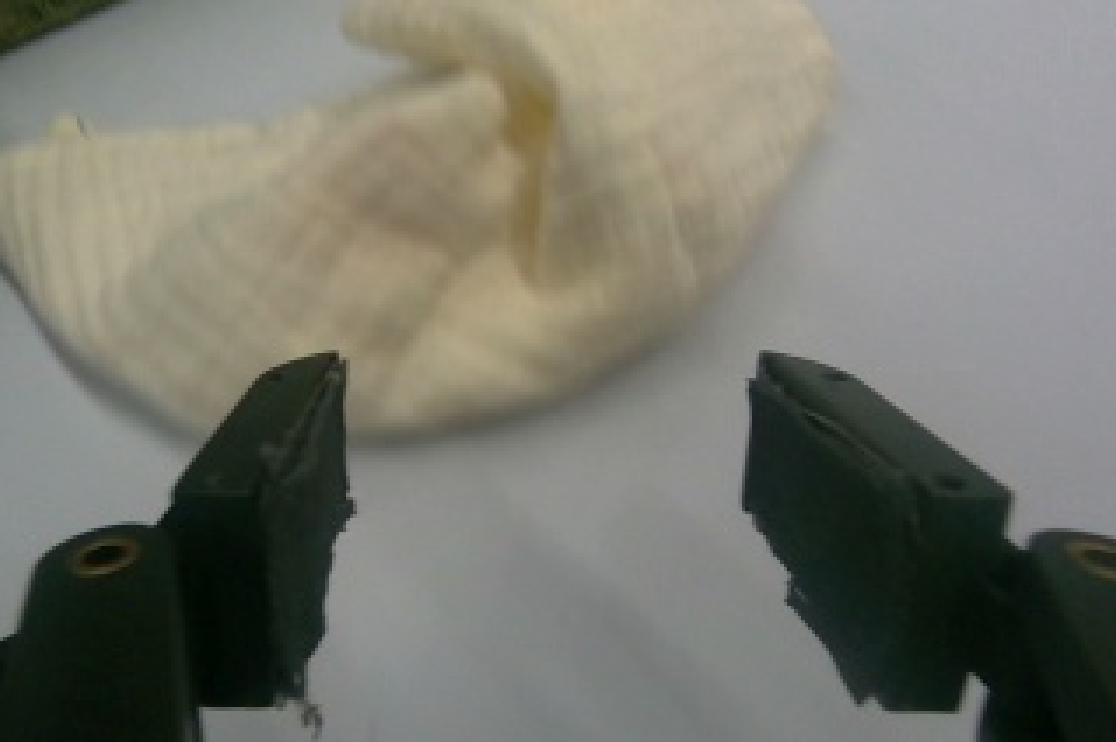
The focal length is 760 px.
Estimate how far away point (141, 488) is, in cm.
17.4
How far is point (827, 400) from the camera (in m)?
0.09
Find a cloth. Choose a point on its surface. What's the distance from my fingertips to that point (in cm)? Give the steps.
Where the fingertips would meet: at (541, 407), depth ≈ 11.2 cm
Cloth: at (470, 229), depth ≈ 17.7 cm
Ahead = object depth - fingertip depth = 17.7 - 11.2 = 6.5 cm
Right of the fingertips ≈ -1.1 cm
Down from the fingertips ≈ -3.8 cm
Straight-line distance = √(ahead² + right² + down²) = √(6.5² + (-1.1)² + (-3.8)²) = 7.6 cm
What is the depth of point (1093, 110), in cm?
22.1
